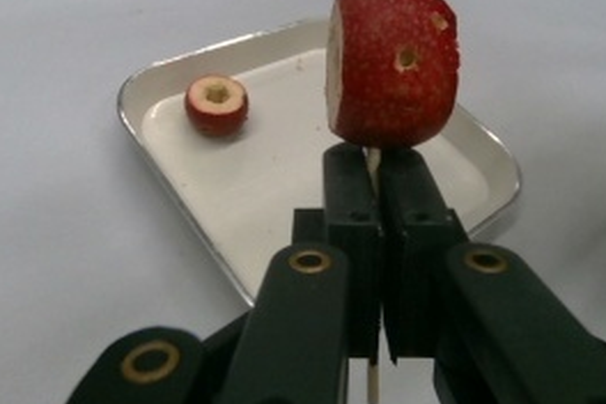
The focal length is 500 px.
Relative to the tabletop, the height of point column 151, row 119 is 0.0 centimetres.
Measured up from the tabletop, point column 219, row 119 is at 1.8 centimetres.
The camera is 17.7 centimetres above the tabletop.
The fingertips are 9.2 centimetres off the tabletop.
